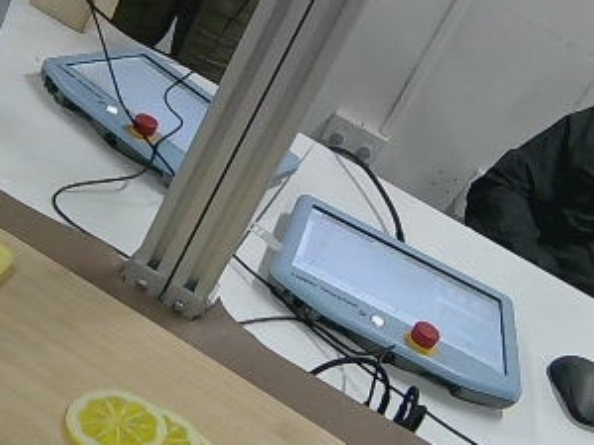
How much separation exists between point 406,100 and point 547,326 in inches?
57.77

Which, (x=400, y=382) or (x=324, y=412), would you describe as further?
(x=400, y=382)

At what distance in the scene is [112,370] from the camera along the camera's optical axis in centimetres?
59.2

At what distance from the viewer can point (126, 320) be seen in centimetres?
63.8

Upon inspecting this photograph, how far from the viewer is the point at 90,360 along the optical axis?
590 mm

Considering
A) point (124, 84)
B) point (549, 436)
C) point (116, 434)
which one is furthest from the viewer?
point (124, 84)

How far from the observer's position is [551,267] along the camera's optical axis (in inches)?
64.15

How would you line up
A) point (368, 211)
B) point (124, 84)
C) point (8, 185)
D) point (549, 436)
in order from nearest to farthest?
point (8, 185) → point (549, 436) → point (124, 84) → point (368, 211)

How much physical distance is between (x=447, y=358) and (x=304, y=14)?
0.51 m

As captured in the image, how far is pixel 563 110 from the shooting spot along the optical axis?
252.8cm

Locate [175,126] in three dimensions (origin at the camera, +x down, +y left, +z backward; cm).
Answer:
(-12.0, 15.1, -113.2)

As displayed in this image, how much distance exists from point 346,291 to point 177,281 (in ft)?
1.18

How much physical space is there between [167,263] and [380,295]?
409 millimetres

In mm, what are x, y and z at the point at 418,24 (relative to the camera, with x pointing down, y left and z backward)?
(-548, -335, -2527)

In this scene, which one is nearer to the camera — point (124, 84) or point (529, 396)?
point (529, 396)

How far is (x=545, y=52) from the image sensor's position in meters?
2.48

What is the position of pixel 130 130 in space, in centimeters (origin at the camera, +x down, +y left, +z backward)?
(-10.8, 19.6, -106.8)

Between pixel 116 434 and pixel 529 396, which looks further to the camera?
pixel 529 396

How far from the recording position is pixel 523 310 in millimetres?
1232

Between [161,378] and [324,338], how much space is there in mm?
364

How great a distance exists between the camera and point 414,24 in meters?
2.53

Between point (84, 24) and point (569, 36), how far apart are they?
5.069 ft

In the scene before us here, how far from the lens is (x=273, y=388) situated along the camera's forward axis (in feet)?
2.21
